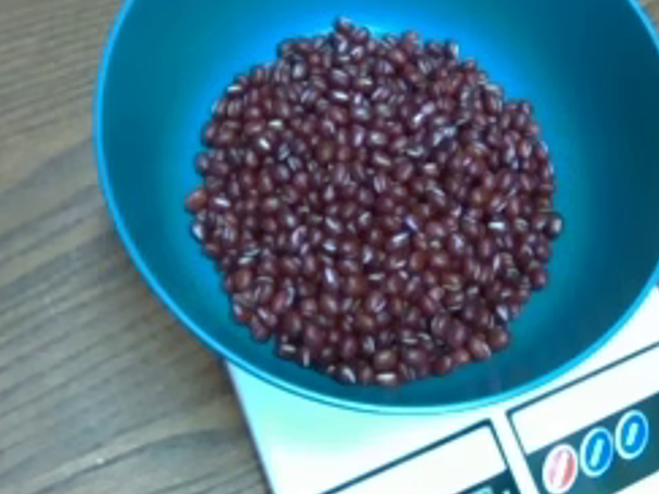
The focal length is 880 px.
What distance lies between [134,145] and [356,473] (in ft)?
0.410

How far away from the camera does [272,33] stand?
1.000 feet

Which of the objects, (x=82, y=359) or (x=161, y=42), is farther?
(x=82, y=359)

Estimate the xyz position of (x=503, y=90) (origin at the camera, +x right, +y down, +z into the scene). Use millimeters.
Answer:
(62, -56, 309)

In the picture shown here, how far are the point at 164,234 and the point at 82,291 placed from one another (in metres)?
0.069

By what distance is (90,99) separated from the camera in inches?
13.70

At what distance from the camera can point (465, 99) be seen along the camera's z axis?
0.983ft

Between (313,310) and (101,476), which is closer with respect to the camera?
(313,310)

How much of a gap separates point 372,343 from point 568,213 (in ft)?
0.269

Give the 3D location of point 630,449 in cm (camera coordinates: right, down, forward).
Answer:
(10.3, 6.9, 30.1)

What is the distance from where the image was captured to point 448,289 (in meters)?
0.275

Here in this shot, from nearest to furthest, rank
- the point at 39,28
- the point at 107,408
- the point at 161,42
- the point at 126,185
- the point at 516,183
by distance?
the point at 126,185
the point at 161,42
the point at 516,183
the point at 107,408
the point at 39,28

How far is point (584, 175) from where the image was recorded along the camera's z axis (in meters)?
0.290

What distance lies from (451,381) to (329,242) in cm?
5.6

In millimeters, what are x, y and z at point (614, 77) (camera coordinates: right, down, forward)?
(92, -54, 273)

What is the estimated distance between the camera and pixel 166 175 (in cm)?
28.2

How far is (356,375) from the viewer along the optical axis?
10.51 inches

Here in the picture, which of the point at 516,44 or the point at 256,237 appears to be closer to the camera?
the point at 256,237

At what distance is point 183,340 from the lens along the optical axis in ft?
1.053

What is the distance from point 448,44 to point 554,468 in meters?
0.151

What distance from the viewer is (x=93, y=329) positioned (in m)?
0.320

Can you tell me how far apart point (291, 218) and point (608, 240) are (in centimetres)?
9.9

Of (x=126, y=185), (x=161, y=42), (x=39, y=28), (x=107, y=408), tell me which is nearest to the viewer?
(x=126, y=185)
